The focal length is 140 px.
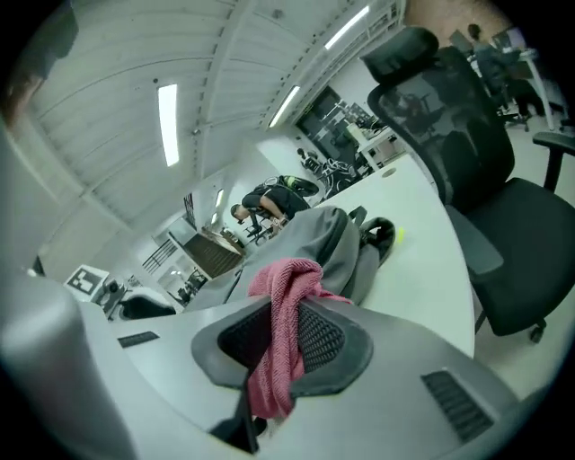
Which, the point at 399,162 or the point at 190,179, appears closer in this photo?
the point at 399,162

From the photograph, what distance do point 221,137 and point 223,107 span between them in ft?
2.708

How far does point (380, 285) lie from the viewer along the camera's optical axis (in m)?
0.162

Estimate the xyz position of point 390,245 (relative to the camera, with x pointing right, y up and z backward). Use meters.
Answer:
(0.162, -0.027, -0.177)

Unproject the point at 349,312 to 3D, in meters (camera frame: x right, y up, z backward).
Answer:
(0.041, -0.052, -0.072)

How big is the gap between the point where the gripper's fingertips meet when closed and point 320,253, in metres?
0.070

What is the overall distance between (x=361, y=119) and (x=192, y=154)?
3126 millimetres

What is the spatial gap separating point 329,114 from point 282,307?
564.4 centimetres

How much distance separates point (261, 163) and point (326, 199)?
2418 millimetres

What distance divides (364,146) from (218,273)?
18.370 feet

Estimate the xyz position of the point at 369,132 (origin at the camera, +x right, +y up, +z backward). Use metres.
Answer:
(0.953, 1.079, -1.195)

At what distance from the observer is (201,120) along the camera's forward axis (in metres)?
1.730

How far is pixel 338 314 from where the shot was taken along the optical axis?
71 millimetres

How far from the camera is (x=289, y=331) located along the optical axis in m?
0.083

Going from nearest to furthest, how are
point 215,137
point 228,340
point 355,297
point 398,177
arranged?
point 228,340
point 355,297
point 398,177
point 215,137

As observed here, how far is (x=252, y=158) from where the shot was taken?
11.504 feet

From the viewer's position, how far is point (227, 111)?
209.8 centimetres

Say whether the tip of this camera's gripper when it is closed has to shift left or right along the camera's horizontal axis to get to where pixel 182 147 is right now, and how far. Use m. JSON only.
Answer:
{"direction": "left", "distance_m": 1.929}

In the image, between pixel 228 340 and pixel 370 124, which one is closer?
pixel 228 340

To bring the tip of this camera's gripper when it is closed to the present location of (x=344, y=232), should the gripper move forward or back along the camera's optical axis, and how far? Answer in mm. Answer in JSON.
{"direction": "forward", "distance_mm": 45}

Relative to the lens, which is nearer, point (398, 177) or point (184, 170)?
point (398, 177)

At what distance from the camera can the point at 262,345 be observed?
0.266 feet

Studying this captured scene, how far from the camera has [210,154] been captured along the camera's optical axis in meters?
2.860

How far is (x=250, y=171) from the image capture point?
3840mm

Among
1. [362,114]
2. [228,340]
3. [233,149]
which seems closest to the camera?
[228,340]

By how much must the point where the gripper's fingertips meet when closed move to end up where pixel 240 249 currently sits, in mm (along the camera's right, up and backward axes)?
(-1768, -782, -5127)
